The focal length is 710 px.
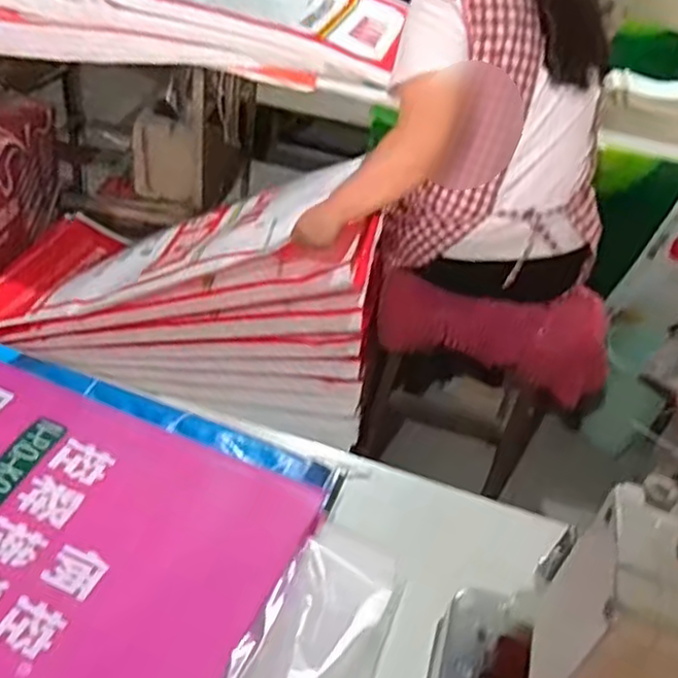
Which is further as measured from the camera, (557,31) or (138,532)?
(557,31)

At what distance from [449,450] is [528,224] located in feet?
2.49

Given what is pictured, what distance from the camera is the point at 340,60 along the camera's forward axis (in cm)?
147.1

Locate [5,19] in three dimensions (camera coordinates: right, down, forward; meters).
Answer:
(-0.689, -0.653, 1.475)

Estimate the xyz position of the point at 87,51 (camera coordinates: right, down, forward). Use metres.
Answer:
(-0.566, -0.637, 1.605)

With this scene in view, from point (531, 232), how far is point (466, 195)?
0.13 meters

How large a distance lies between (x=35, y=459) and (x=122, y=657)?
0.20 m

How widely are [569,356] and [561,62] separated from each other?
495 mm

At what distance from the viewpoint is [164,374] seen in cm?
147.5

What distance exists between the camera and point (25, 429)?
0.65m

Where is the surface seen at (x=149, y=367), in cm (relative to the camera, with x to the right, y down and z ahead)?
(-39.8, 6.3, 146.4)

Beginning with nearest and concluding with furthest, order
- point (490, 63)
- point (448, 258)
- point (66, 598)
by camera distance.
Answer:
point (66, 598) → point (490, 63) → point (448, 258)

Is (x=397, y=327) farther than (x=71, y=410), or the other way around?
(x=397, y=327)

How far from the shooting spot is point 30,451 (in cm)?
63.1

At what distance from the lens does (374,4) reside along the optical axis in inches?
69.46

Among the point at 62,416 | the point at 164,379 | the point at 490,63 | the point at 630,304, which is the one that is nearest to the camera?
the point at 62,416

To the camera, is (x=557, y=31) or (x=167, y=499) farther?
(x=557, y=31)

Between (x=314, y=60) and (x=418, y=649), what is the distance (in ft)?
3.99

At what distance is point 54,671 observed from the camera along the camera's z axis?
50.0 centimetres

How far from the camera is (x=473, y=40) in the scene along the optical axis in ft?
3.44

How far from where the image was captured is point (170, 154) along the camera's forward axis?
1711mm

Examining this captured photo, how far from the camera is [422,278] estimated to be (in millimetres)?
1303

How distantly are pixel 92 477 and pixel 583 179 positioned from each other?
0.95m
